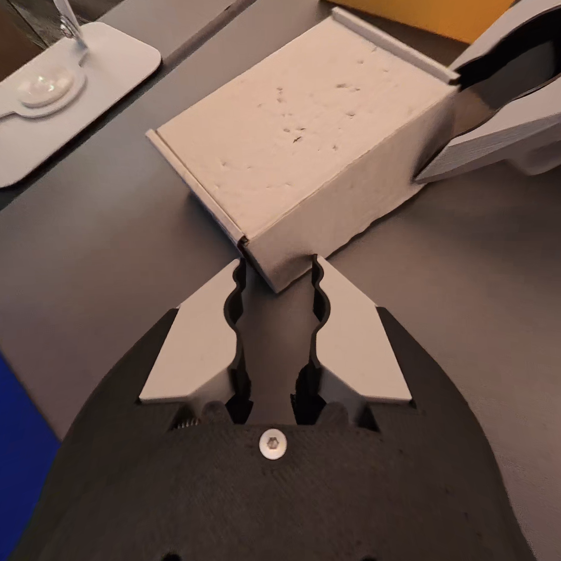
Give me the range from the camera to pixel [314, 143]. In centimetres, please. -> 13.0 cm
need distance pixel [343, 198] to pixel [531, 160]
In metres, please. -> 0.110 m
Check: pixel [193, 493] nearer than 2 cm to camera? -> no
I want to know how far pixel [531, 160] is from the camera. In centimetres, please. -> 13.4 cm
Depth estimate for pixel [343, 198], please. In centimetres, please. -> 13.3 cm
